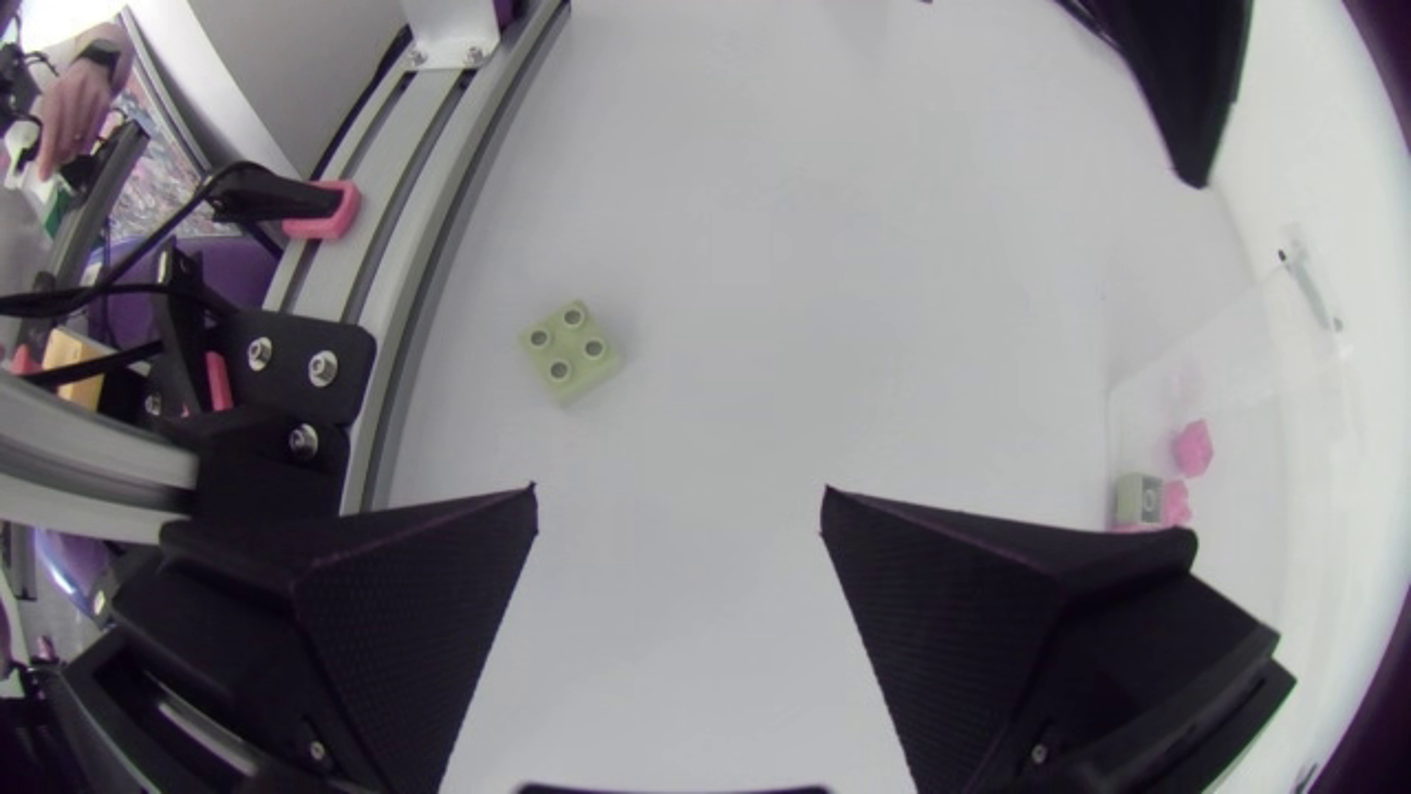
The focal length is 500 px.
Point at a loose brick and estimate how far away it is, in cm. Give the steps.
Location: (572, 351)
Edge pixels: (539, 372), (601, 330)
Span in pixels = sqrt((601 - 539)**2 + (372 - 330)**2) = 75 px
True span ~ 3.0 cm
Depth = focal length * true span / span in pixels = 500 * 3.0 / 75 = 20.0 cm
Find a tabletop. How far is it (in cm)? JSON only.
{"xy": [885, 263], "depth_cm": 24.7}
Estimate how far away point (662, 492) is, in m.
0.20
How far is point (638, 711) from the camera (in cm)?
17.3
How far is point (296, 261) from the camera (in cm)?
17.7
